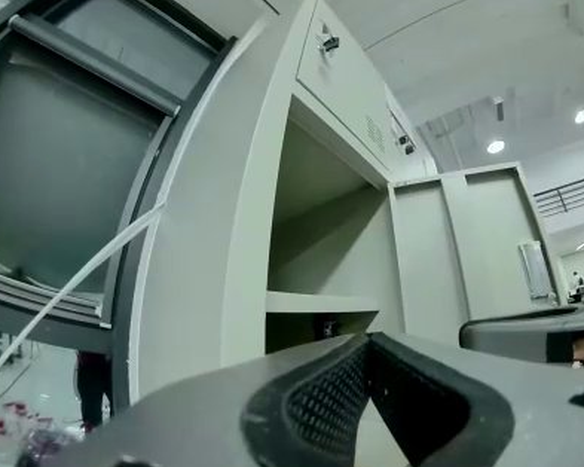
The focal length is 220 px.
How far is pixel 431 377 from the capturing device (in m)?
0.057

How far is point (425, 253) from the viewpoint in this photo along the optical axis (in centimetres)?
32.0

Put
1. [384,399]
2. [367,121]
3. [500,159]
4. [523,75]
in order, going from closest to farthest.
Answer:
1. [384,399]
2. [367,121]
3. [523,75]
4. [500,159]

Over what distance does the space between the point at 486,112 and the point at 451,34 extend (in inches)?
129.68

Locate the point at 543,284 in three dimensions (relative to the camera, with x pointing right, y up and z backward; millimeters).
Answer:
(363, -86, -195)

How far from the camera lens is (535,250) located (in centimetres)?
21.4

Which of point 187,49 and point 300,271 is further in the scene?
point 187,49

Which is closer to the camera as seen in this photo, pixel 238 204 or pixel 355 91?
pixel 238 204

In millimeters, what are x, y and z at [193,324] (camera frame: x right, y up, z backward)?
(-79, -70, -174)

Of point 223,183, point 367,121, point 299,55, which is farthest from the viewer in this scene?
point 367,121

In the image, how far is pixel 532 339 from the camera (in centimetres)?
7.2

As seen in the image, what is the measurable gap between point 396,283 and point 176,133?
0.946 m

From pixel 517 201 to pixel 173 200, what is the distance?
0.631 meters

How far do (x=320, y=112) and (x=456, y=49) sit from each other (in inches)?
74.16

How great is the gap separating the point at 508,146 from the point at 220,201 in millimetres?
5883

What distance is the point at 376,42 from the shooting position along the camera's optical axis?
126.2 cm

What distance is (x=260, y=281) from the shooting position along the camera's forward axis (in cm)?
16.1

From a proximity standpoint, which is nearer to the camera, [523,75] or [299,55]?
[299,55]

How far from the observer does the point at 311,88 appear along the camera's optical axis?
27.2cm

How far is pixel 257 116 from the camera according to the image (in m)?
0.201

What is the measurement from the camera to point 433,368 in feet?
0.202

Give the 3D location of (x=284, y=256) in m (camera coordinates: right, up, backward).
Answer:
(-0.020, -0.061, -0.608)

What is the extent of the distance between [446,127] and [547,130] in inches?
93.79
